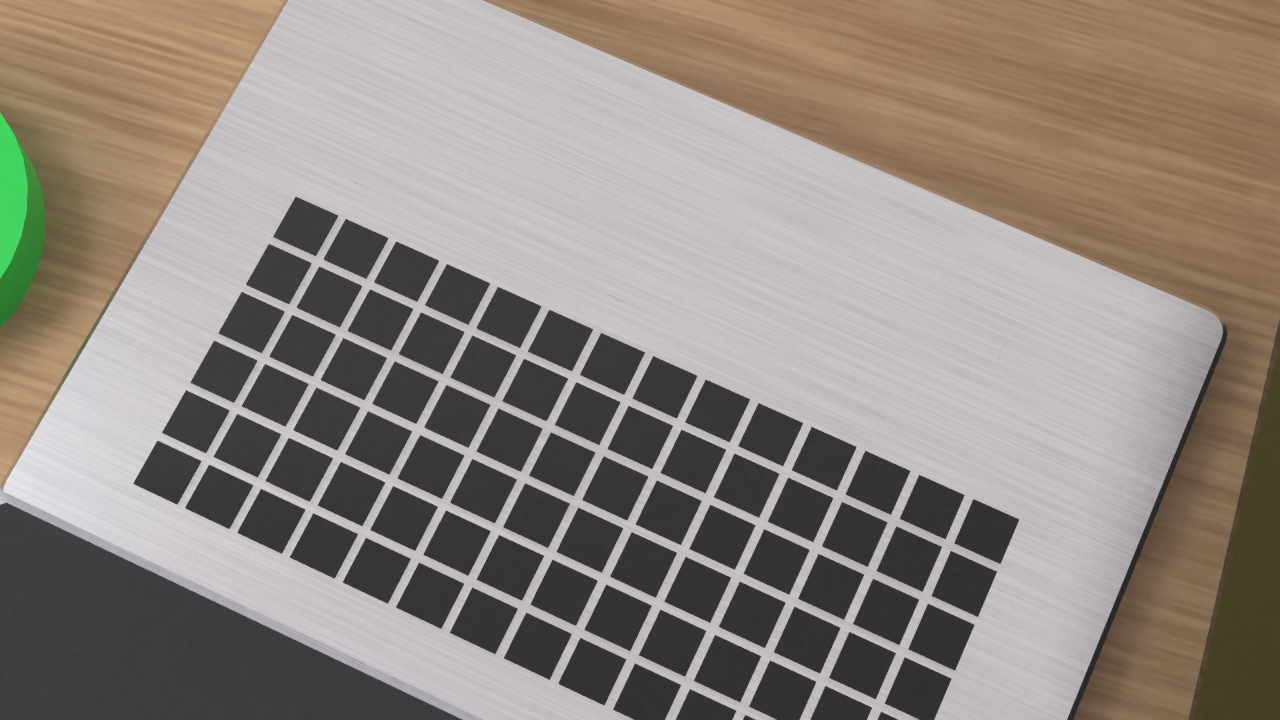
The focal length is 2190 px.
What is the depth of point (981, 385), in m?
0.721
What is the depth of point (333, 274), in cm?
73.0
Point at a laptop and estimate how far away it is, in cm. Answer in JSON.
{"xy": [578, 414], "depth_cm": 71.5}
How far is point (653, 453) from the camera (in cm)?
71.1
